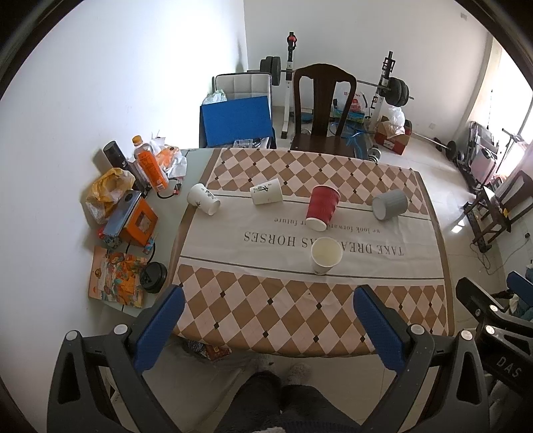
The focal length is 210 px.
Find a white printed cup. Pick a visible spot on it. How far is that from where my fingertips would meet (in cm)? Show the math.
Where the fingertips would meet: at (267, 278), depth ~ 13.1 cm
White printed cup: at (266, 196), depth ~ 59.4 cm
Forward = object depth - fingertip depth = 59.4 - 13.1 = 46.3 cm
Right of the fingertips ~ -0.1 cm
Down from the fingertips ~ -12.0 cm
Distance = sqrt(forward**2 + right**2 + down**2) = sqrt(46.3**2 + (-0.1)**2 + (-12.0)**2) = 47.8 cm
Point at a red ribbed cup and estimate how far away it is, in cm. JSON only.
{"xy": [321, 207], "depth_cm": 54.3}
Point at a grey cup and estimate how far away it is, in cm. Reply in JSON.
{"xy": [389, 203], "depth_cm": 53.6}
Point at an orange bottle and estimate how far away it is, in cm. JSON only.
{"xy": [152, 166], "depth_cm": 58.1}
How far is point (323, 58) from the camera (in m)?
1.577
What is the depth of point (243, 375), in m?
0.866
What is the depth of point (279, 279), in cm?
51.1
